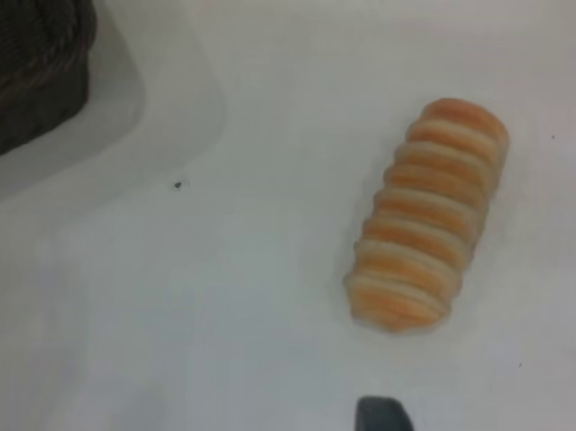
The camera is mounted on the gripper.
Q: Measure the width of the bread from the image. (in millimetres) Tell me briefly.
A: Around 62 mm across.
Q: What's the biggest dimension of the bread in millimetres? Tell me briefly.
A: around 141 mm
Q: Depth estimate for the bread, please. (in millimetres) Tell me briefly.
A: Roughly 378 mm.
